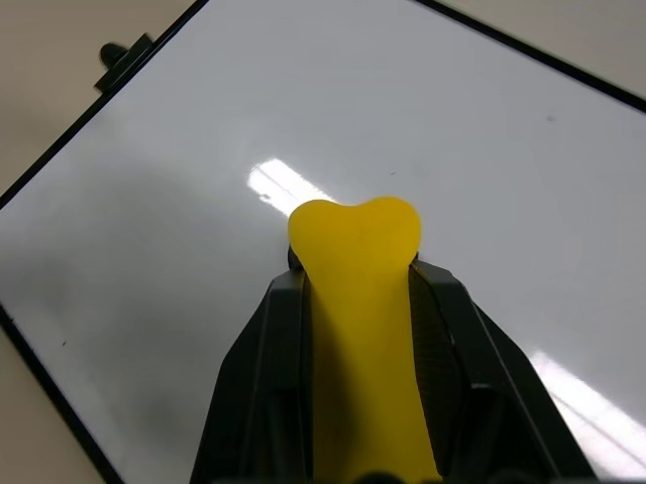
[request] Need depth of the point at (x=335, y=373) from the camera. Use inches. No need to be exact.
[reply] 4 inches.
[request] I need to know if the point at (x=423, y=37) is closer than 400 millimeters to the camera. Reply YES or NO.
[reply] YES.
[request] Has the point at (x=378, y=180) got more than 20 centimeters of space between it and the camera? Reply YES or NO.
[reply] NO.
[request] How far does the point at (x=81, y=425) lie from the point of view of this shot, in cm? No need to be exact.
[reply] About 12 centimeters from the camera.
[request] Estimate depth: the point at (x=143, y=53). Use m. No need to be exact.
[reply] 0.16 meters, roughly.
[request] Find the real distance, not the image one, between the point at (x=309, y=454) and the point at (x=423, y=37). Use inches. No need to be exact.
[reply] 6 inches
